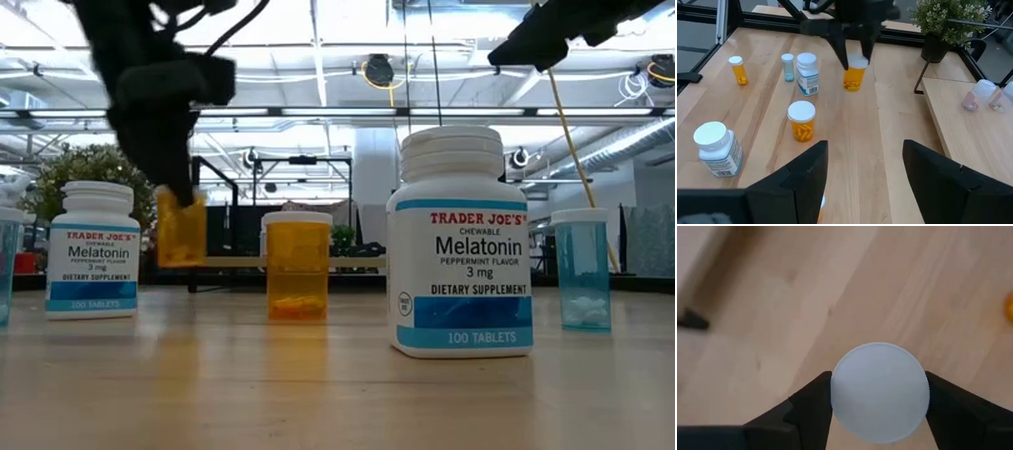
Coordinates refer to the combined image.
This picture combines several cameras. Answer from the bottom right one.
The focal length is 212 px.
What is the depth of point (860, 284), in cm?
19.3
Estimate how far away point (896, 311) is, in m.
0.190
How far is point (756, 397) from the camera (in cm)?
19.6
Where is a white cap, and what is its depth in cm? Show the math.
Pixel: (879, 391)
Edges: (880, 342), (880, 443)
Size in the image = 443 - 342 = 101 px
Actual size ≈ 4.3 cm
Distance = focal length · actual size / size in the image = 212 · 4.3 / 101 = 9.0 cm
